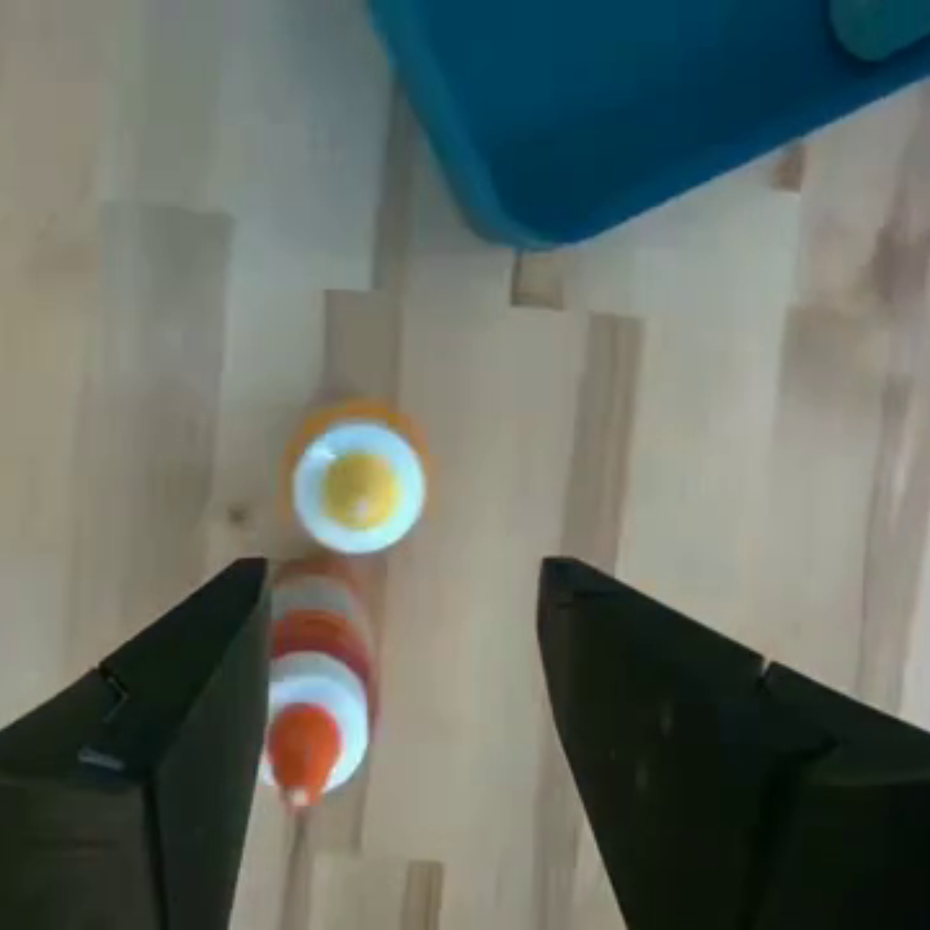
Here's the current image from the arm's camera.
My fingers vs the orange bottle located at [316, 678]: how far apart, left to right? Roughly is fine. Tell me briefly. Should be 16mm left.
Along the approach direction, how far is the yellow bottle located at [360, 484] past the fingertips? Roughly is fine. Answer in a sentence. It's 57mm.
I want to know how far the orange bottle located at [316, 678] is from the camera. Roughly is fine. Answer in a sentence. It's 176mm away.
